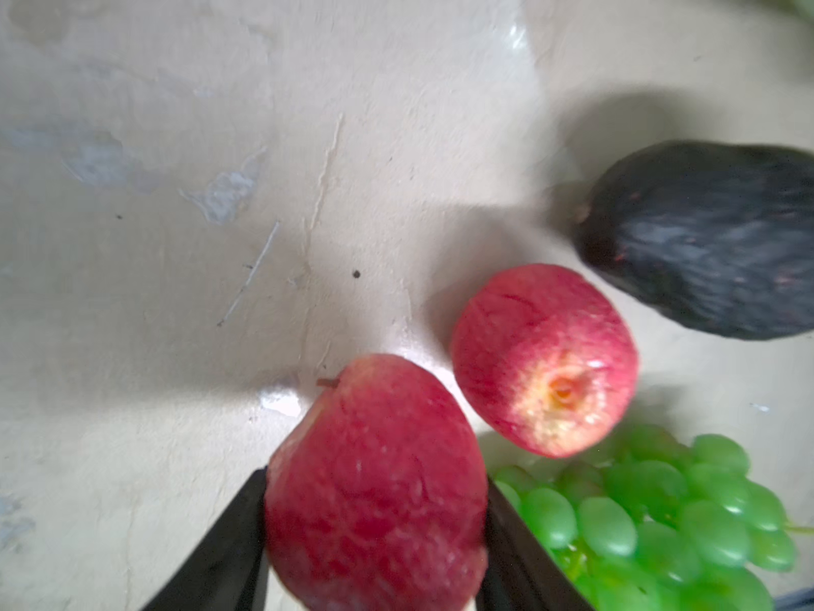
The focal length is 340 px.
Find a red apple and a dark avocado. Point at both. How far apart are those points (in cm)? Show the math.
Red apple: pixel (545, 355), depth: about 9.5 cm
Dark avocado: pixel (731, 234), depth: about 9.3 cm
Offset across the image: about 5.9 cm
Depth offset = 9.5 - 9.3 = 0.2 cm
Straight-line distance = sqrt(offset across the image^2 + depth offset^2) = sqrt(5.9^2 + 0.2^2) = 5.9 cm
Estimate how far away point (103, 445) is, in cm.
12.4
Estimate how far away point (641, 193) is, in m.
0.100
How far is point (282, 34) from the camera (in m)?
0.106
